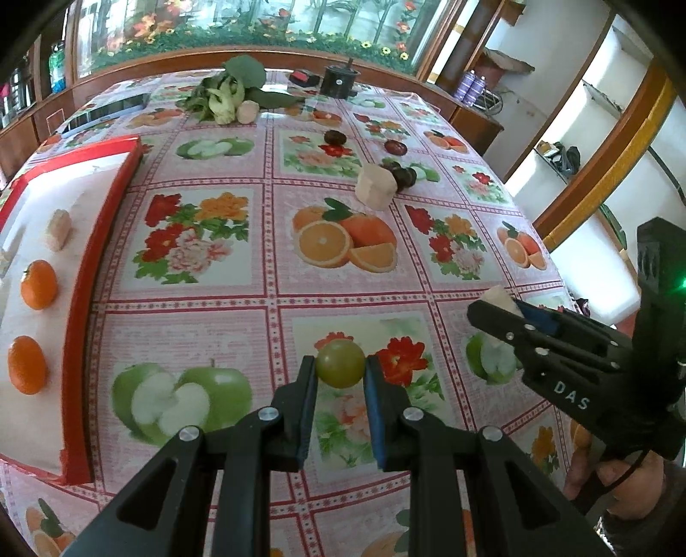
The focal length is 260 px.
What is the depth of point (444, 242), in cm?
24.5
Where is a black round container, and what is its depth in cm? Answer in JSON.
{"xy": [338, 82], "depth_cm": 36.7}
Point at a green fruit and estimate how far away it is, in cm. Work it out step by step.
Position in the image: (339, 363)
Edges: (316, 363), (365, 363)
Apparent size = 365 - 316 = 49 px
True size ~ 2.1 cm
Distance from the camera = focal length * true size / apparent size = 260 * 2.1 / 49 = 11.1 cm
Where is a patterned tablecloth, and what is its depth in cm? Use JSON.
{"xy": [265, 300], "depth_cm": 16.2}
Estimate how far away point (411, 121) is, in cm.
40.7
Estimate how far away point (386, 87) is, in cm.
101.8
